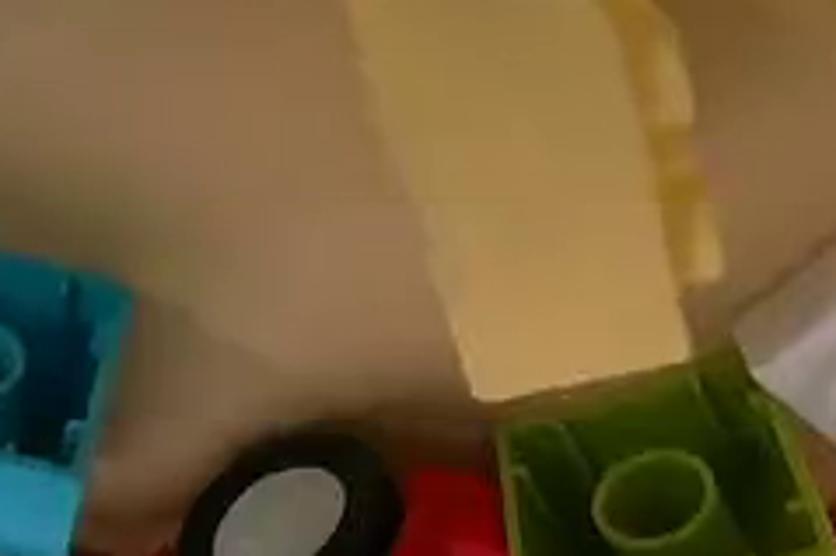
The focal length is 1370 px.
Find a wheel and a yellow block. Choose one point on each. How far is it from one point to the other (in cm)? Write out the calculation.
Wheel: pixel (288, 529), depth ≈ 15.3 cm
Yellow block: pixel (522, 57), depth ≈ 10.9 cm
Gap in the image plane ≈ 5.5 cm
Depth gap = 15.3 − 10.9 = 4.4 cm
Distance = √(gap in the image plane² + depth gap²) = √(5.5² + 4.4²) = 7.0 cm
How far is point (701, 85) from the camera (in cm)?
14.1
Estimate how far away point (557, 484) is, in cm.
15.8
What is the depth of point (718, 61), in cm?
14.0
